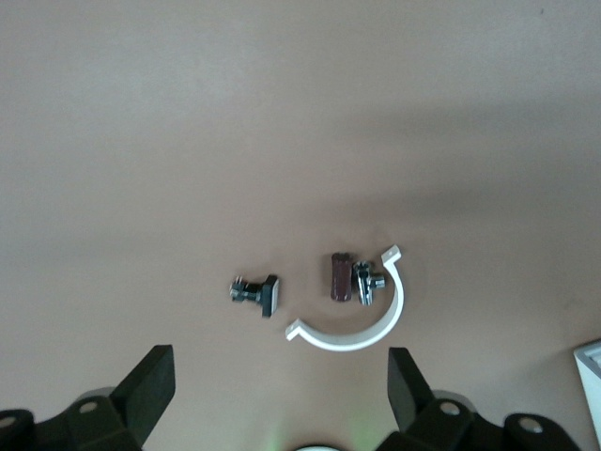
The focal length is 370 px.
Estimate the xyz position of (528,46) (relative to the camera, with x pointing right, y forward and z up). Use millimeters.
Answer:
(250, 401, 203)

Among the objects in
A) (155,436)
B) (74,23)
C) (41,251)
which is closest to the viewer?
(74,23)

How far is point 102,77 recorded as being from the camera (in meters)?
0.417

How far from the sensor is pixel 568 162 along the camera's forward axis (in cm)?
44.4

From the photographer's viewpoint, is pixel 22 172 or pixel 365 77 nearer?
pixel 365 77

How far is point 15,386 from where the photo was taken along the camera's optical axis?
57.6cm

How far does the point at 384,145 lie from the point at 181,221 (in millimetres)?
276

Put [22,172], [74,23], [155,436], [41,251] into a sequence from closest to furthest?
[74,23] → [22,172] → [41,251] → [155,436]

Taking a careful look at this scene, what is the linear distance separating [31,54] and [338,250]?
428 mm

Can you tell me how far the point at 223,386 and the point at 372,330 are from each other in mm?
252

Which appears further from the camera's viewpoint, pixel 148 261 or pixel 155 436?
pixel 155 436

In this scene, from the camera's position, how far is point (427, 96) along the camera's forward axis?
420 mm

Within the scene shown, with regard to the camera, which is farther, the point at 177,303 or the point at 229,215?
the point at 177,303

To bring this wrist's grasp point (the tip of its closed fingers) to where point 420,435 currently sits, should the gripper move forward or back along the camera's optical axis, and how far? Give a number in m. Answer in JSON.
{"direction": "back", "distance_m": 0.073}

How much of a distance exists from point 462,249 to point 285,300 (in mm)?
251

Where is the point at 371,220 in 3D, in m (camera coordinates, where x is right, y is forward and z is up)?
(0.088, 0.474, 0.012)

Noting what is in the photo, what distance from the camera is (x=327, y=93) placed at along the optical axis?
0.421m

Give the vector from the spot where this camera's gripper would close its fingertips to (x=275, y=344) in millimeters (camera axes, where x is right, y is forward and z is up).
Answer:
(-31, 379, -109)

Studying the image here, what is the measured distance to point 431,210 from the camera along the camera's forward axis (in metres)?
0.468

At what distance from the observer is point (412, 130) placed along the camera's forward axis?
43.4 cm

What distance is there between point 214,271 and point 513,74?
440mm

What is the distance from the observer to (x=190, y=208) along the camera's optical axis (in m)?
0.471

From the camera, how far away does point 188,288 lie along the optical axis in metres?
0.513

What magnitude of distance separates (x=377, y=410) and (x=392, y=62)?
1.683 feet

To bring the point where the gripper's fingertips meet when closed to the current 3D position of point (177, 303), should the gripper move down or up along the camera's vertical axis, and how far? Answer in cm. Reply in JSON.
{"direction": "down", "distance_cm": 4.3}

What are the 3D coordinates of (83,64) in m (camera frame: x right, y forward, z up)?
(-0.252, 0.413, 0.189)

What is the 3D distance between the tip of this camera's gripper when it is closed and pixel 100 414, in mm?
78
